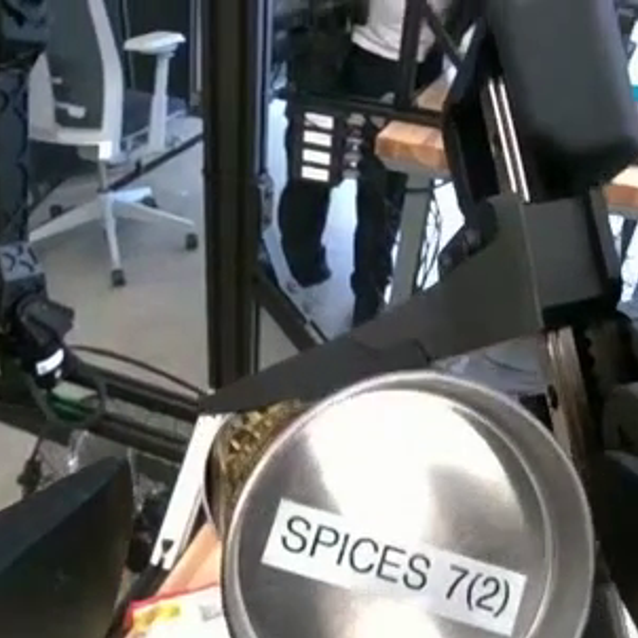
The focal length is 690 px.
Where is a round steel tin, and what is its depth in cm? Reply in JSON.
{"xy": [408, 548], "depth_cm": 8.9}
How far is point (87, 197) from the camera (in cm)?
283.7
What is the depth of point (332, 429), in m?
0.090
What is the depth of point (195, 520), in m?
0.607
